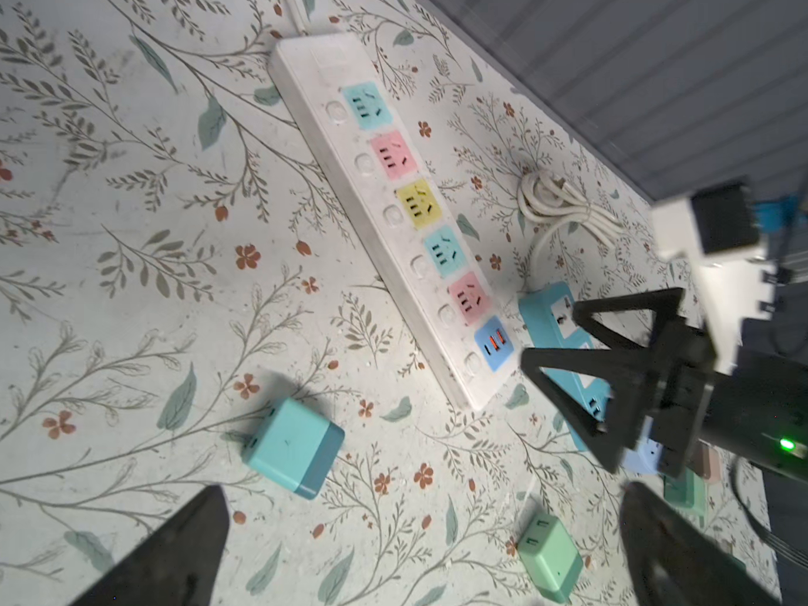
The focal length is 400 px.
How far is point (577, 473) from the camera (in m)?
0.40
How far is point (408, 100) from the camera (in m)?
0.39
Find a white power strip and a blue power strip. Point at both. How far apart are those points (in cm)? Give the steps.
White power strip: pixel (357, 134), depth ≈ 31.0 cm
Blue power strip: pixel (545, 307), depth ≈ 38.4 cm
Offset across the image ≈ 21.5 cm
Depth offset = 38.4 − 31.0 = 7.4 cm
Distance = √(offset across the image² + depth offset²) = √(21.5² + 7.4²) = 22.7 cm
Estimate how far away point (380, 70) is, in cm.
37.9
